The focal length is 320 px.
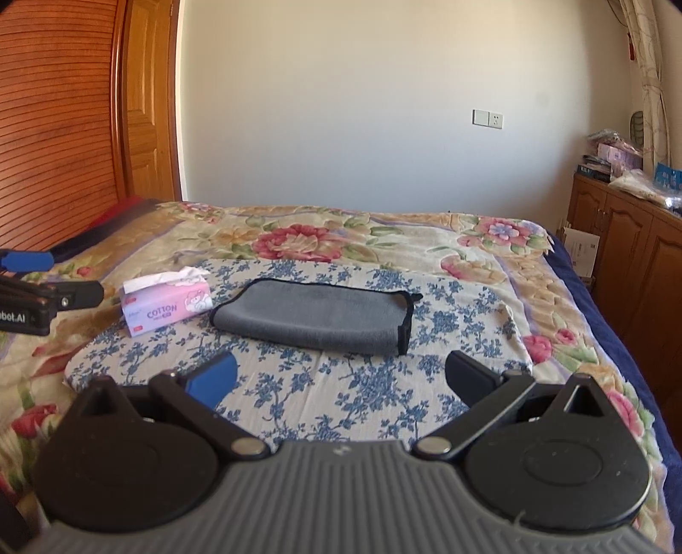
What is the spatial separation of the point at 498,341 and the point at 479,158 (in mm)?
1398

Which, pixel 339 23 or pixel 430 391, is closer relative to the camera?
pixel 430 391

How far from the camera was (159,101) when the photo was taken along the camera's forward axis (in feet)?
4.921

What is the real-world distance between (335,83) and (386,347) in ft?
5.221

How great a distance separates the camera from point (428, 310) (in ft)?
1.717

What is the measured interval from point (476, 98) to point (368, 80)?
1.937ft

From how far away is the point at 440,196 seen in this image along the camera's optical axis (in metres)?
1.659

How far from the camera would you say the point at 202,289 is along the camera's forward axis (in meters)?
0.479

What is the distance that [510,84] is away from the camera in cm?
127.3

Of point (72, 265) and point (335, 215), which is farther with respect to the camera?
point (335, 215)

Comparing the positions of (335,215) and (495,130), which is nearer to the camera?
(335,215)

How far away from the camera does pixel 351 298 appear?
543 mm

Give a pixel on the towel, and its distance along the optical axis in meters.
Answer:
(316, 315), 0.485 meters

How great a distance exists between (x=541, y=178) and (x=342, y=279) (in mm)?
1506

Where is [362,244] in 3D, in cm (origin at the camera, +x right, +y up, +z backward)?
(5.2, 9.6, -85.5)

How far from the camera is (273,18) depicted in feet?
4.384

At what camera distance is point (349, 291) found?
1.848 ft

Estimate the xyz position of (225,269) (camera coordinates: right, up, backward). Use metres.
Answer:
(-0.259, 0.023, -0.664)
